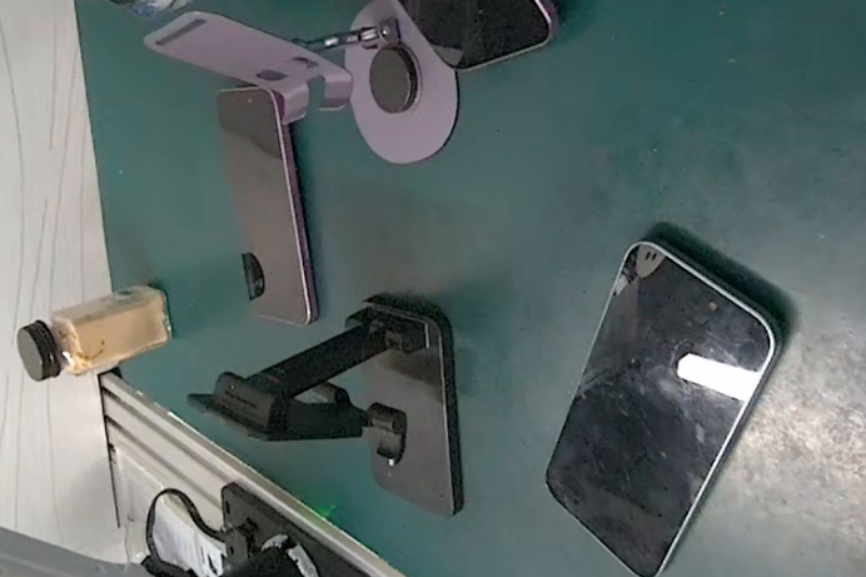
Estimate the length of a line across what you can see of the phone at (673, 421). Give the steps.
Physical size ≈ 7.0 cm
Endpoints: (582, 375), (727, 449)
Apparent size = √((727 − 582)² + (449 − 375)²) = 163 px
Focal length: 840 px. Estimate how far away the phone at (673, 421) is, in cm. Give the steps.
Depth = focal length × physical size / apparent size = 840 × 7.0 / 163 = 36.1 cm
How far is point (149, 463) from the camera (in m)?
0.77
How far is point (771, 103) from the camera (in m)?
0.32
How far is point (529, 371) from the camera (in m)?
0.43
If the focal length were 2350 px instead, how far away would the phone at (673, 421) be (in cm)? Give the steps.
Depth = focal length × physical size / apparent size = 2350 × 7.0 / 163 = 100.9 cm
